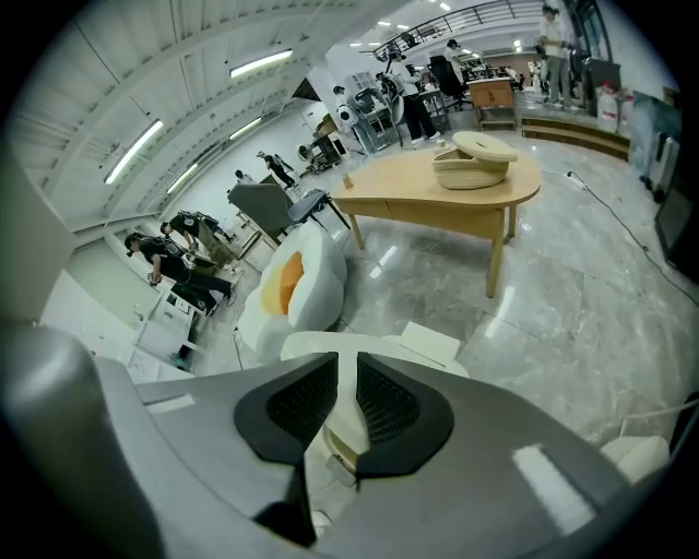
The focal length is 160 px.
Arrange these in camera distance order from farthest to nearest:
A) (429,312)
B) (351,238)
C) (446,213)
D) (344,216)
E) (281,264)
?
(344,216) > (351,238) > (281,264) > (429,312) > (446,213)

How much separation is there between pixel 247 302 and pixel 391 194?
3.858 feet

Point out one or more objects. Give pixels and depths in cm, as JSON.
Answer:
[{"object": "wooden table", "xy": [410, 186], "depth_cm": 53.2}, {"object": "orange cushion", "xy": [292, 285], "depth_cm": 68.8}]

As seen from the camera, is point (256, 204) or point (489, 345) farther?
point (256, 204)

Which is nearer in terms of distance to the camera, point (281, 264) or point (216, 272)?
point (281, 264)

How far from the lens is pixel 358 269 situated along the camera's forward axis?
3.535 ft

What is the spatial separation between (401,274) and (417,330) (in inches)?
24.37

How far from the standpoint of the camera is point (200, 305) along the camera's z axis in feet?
7.702

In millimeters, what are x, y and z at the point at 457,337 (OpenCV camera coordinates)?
(423, 255, 559)

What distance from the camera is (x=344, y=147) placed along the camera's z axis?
3.596m

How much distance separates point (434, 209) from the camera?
468mm

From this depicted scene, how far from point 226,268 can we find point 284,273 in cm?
299.7

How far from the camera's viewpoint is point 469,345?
1.699 feet

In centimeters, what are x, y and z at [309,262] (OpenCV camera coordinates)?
(-16.9, -4.6, 67.7)

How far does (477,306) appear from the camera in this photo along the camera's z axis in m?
0.583

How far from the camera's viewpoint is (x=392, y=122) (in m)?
2.760

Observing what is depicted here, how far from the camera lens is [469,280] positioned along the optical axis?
66.8 centimetres

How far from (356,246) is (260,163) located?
512.3cm
